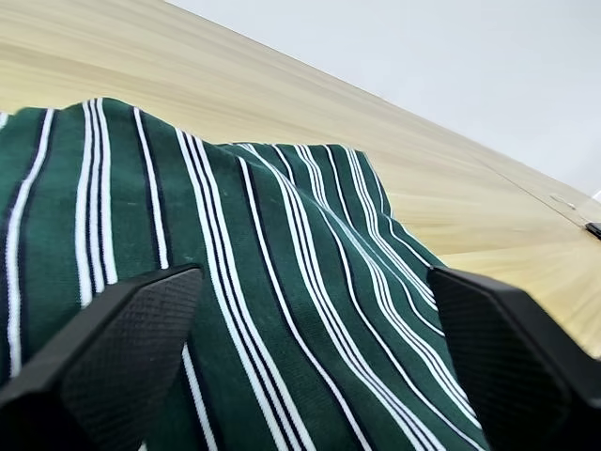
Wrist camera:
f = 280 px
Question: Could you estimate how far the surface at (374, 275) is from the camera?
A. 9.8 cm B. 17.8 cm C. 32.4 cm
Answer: B.

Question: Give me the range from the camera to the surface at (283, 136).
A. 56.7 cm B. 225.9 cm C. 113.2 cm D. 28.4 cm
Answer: D.

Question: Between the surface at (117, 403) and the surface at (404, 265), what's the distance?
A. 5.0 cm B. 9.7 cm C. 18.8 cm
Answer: C.

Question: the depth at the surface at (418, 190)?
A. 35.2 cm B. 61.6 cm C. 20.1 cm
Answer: A.

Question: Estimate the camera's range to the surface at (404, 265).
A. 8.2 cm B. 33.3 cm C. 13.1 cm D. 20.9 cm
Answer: D.

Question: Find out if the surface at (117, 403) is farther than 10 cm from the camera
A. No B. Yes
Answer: A.

